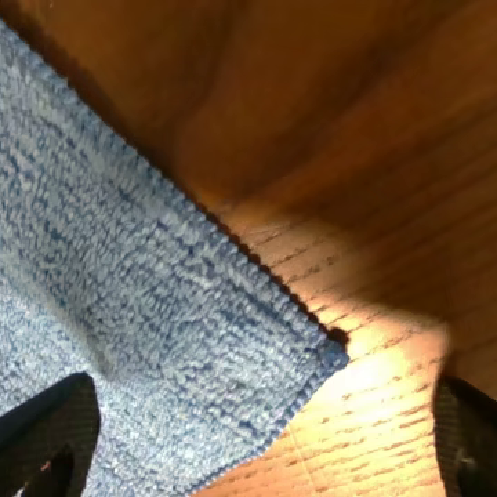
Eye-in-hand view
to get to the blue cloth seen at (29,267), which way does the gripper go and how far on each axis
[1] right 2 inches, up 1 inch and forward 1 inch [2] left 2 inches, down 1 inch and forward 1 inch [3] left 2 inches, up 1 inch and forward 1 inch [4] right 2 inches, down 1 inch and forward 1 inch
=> 3
